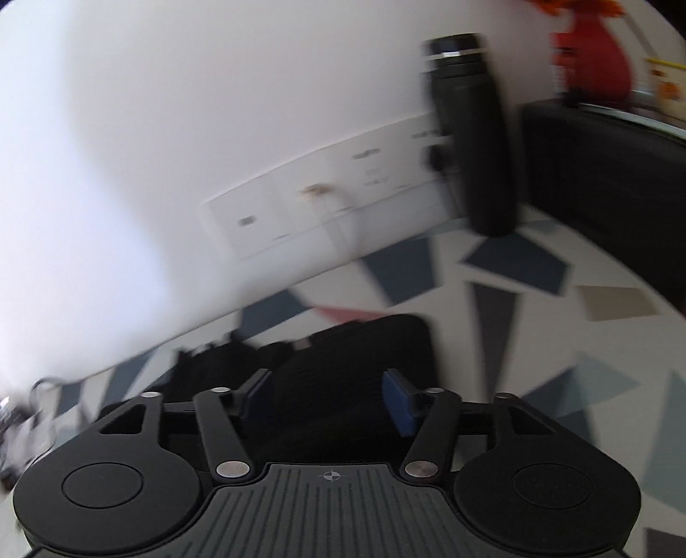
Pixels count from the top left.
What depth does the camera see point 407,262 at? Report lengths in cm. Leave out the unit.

40.0

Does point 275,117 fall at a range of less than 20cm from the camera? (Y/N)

N.

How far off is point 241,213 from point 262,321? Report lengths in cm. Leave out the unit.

14.6

